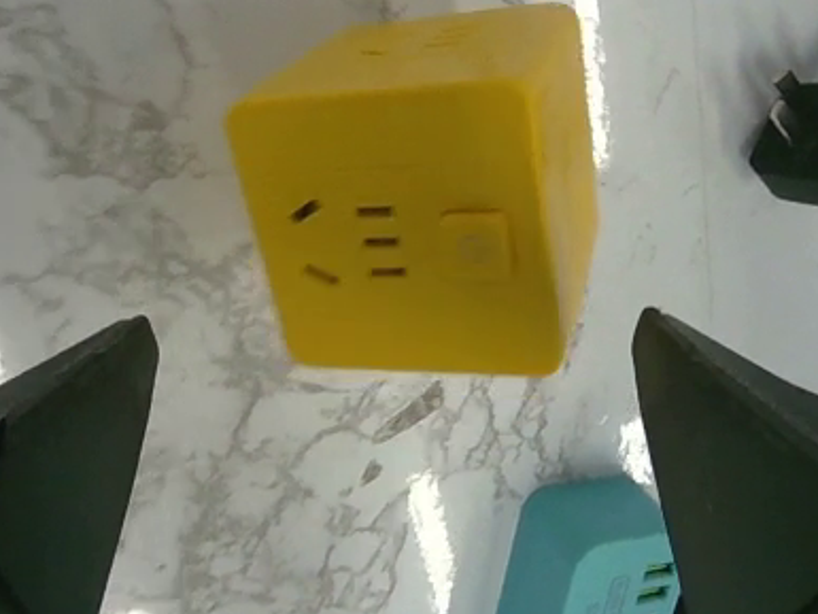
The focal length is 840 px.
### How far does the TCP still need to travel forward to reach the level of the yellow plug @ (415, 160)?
2.1 cm

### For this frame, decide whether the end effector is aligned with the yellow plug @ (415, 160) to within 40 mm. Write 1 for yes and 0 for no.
1

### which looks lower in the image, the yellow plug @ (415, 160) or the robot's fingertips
the robot's fingertips

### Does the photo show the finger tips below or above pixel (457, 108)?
below

